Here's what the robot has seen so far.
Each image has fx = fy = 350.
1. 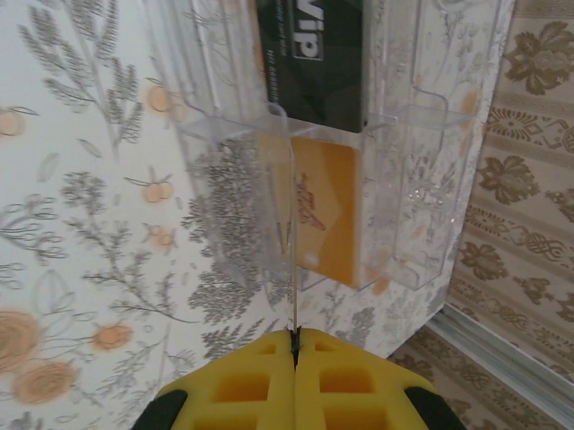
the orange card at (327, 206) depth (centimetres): 17.7
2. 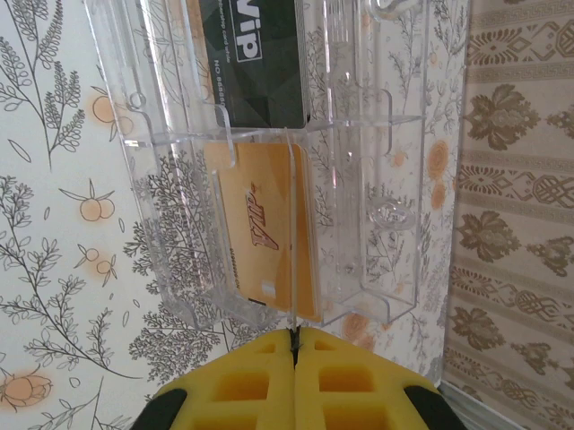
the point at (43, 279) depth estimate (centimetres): 16.1
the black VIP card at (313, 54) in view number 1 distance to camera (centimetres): 14.2
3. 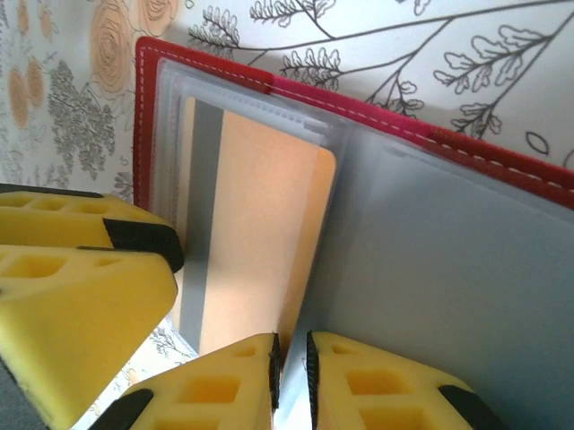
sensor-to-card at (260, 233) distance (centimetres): 9.3
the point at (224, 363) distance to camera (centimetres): 7.3
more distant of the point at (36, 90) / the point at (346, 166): point at (36, 90)
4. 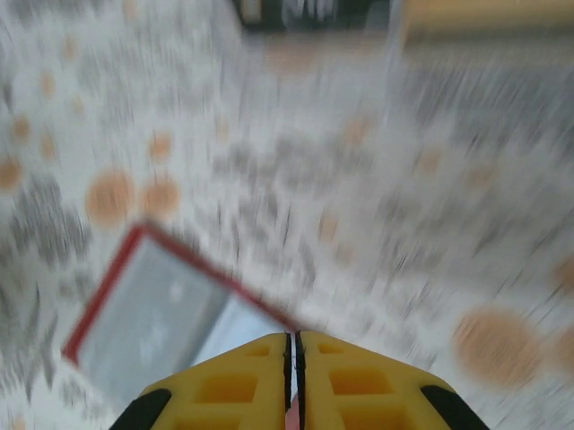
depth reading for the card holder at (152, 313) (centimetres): 21.7
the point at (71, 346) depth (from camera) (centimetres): 23.8
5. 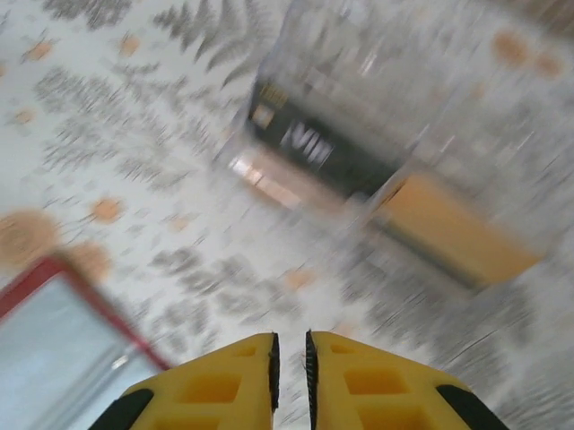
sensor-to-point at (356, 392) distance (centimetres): 7.2
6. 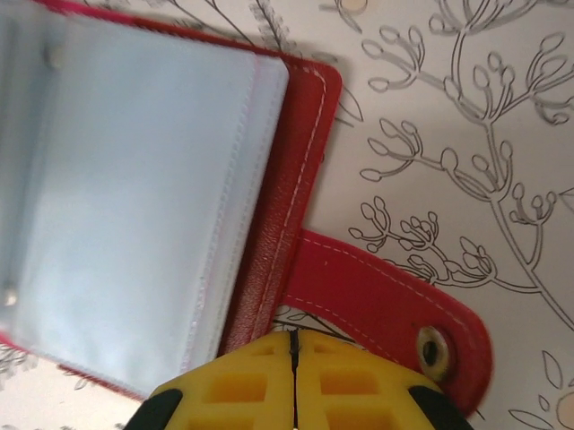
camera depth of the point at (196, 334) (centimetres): 8.9
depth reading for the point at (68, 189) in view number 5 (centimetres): 23.6
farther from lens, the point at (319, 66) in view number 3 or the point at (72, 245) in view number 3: point at (72, 245) in view number 3
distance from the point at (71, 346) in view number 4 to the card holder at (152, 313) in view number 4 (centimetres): 7.4
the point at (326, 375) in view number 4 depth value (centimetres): 6.7
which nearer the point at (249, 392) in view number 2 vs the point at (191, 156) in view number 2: point at (249, 392) in view number 2
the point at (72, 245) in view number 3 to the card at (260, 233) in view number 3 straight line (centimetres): 6.1
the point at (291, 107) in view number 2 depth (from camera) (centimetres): 14.2
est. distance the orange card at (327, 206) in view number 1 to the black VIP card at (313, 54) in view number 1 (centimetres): 7.1
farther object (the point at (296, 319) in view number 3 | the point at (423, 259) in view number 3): point at (296, 319) in view number 3
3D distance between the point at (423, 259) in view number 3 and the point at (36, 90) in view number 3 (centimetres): 25.5
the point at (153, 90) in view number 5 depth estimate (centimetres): 26.4
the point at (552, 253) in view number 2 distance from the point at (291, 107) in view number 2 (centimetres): 37.6
